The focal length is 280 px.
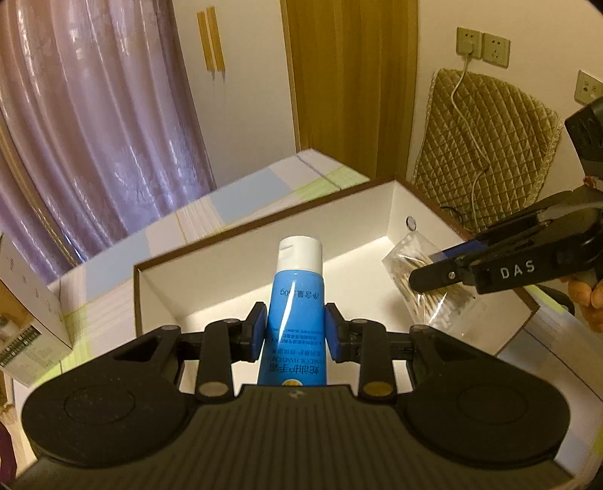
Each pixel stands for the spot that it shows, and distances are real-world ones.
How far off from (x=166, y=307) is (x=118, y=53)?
1159mm

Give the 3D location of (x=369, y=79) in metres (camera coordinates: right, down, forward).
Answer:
(0.195, -0.434, 0.651)

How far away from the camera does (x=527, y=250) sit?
0.104 meters

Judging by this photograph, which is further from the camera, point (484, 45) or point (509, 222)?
point (484, 45)

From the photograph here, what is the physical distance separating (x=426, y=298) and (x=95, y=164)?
1.396 metres

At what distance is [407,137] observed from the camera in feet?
2.970

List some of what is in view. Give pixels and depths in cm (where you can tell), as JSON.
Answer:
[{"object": "carton", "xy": [23, 313]}, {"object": "white cap", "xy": [300, 254], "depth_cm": 15.3}]

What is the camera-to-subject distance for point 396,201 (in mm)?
366

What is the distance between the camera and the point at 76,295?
1.262 ft

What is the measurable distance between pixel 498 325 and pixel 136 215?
152.5cm

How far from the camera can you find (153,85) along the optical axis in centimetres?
99.5

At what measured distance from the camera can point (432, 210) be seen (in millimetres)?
304

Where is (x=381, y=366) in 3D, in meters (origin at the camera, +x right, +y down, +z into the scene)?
(0.024, 0.035, 0.070)

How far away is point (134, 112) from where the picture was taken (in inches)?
40.02

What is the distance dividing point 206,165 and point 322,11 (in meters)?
1.089

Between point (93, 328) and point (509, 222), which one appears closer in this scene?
point (509, 222)

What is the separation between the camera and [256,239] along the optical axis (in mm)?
317
